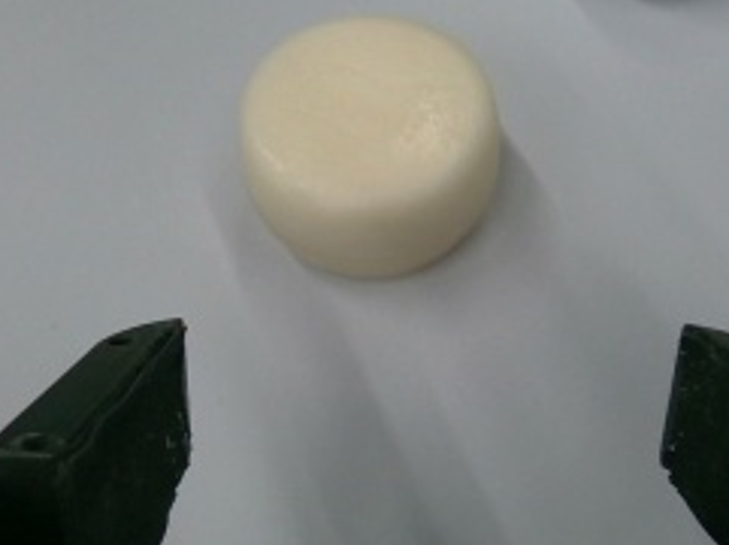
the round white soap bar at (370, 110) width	6.0 centimeters
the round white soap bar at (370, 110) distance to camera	15.3 centimeters
